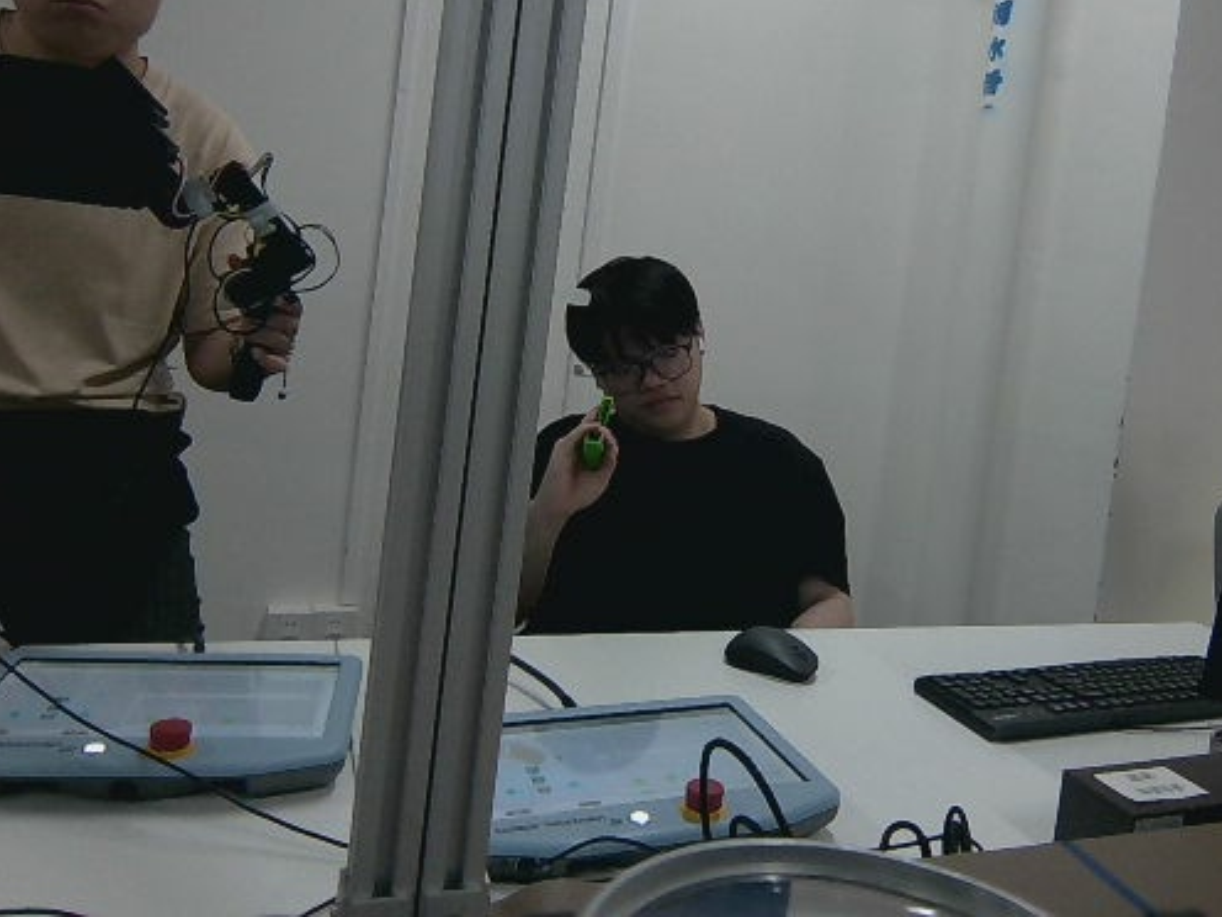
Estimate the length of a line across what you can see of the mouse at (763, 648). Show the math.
Real size ≈ 9.5 cm
Endpoints: (733, 640), (816, 663)
Size in pixels = √((816 − 733)² + (663 − 640)²) = 86 px
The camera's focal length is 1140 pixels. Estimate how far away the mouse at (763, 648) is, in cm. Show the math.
Depth = focal length × real size ÷ size in pixels = 1140 × 9.5 ÷ 86 = 125.9 cm
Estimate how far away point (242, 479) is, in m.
2.306
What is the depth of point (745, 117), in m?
2.653
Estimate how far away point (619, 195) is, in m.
2.550
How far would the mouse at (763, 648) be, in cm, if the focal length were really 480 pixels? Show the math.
Depth = focal length × real size ÷ size in pixels = 480 × 9.5 ÷ 86 = 53.0 cm
